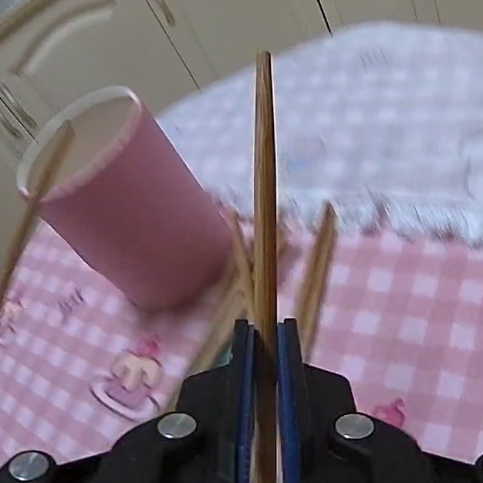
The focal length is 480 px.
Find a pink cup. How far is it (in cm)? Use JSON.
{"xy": [126, 204], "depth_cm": 22.6}
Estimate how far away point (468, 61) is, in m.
0.314
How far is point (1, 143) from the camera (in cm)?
104.8
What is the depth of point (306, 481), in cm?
7.0
